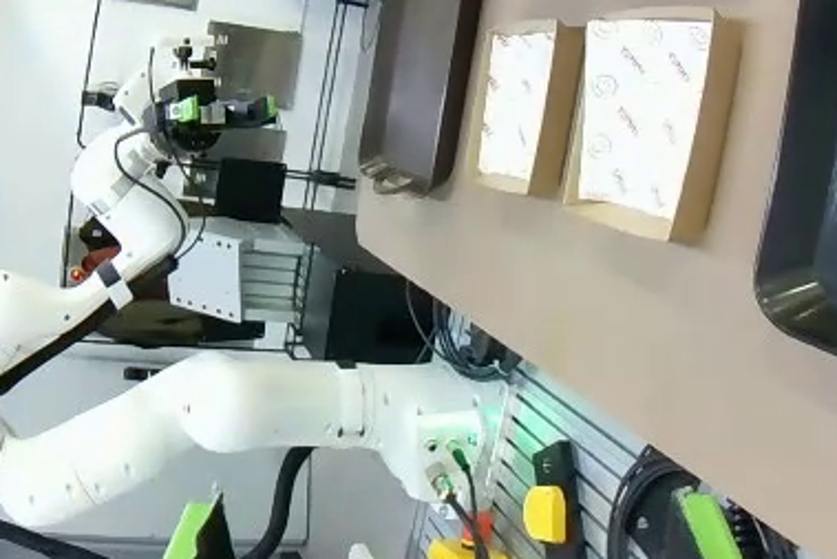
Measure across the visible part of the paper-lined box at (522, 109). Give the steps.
Physical size ≈ 14.9 cm
Edge pixels: (510, 190), (536, 22)
Apparent size = sqrt((536 - 510)^2 + (190 - 22)^2) = 170 px
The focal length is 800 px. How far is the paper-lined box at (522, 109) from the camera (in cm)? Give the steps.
Distance = focal length * physical size / apparent size = 800 * 14.9 / 170 = 70.1 cm
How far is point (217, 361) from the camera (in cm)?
93.5
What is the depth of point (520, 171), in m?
0.693
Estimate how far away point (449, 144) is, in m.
0.837
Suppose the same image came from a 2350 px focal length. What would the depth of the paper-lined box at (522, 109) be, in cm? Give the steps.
Distance = focal length * physical size / apparent size = 2350 * 14.9 / 170 = 206.0 cm
